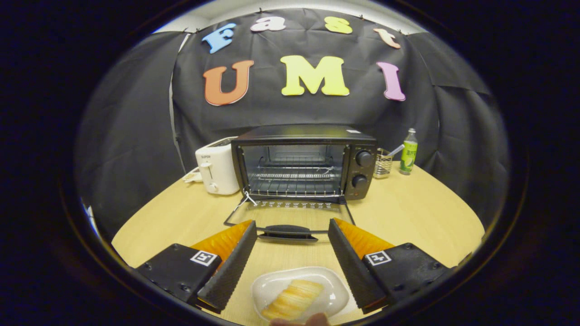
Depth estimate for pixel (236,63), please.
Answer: That's 22.2 inches.
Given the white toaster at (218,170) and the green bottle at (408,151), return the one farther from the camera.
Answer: Farther: the green bottle
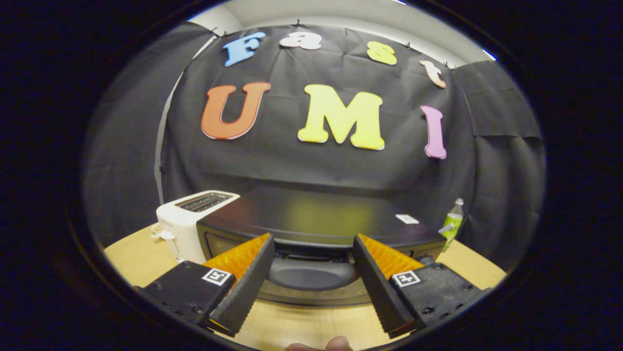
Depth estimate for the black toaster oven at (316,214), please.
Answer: That's 8.8 inches.
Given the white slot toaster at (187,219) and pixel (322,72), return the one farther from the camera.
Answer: Farther: pixel (322,72)
